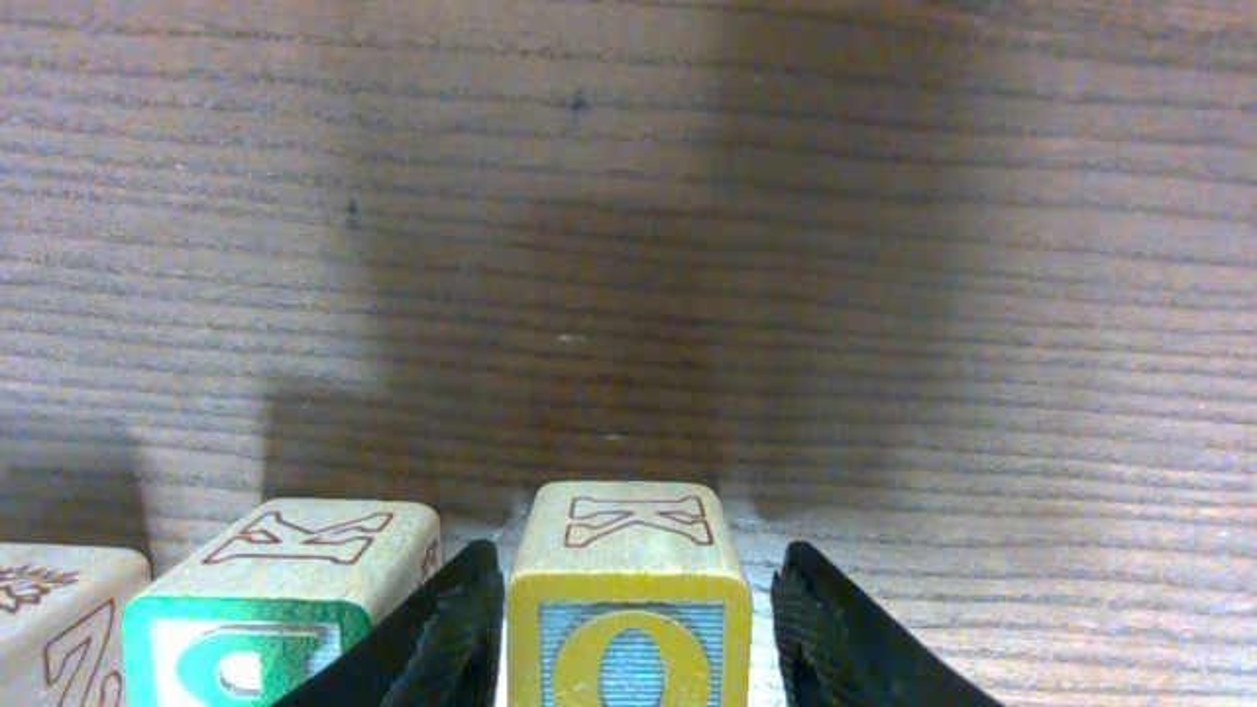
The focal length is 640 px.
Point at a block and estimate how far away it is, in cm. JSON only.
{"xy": [631, 592], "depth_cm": 7.6}
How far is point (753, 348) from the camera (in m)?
0.101
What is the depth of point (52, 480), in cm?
10.2
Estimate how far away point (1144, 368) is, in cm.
10.2
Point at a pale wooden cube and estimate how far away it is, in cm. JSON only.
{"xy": [67, 586], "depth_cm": 9.2}
